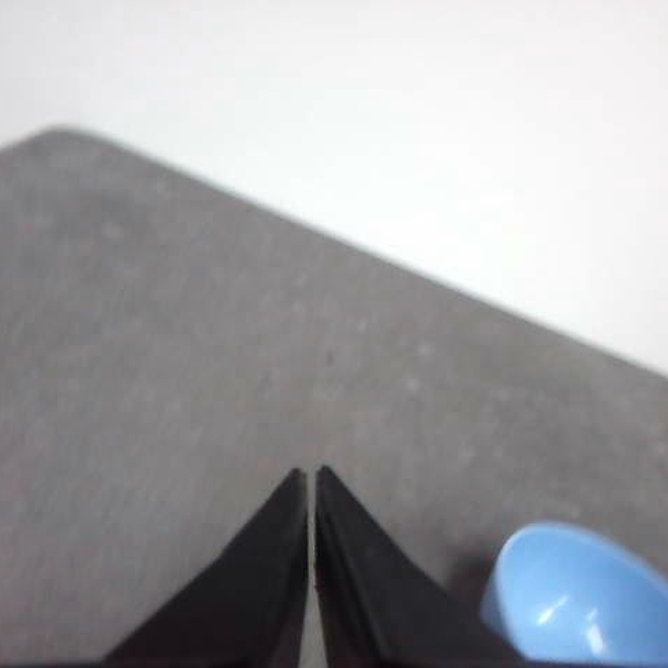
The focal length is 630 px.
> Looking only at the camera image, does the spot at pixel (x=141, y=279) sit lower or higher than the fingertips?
Higher.
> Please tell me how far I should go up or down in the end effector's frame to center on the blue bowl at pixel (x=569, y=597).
Down: 18.7 cm.
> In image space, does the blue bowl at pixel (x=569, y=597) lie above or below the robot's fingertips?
Below.
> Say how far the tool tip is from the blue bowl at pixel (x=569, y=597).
29.1 cm.
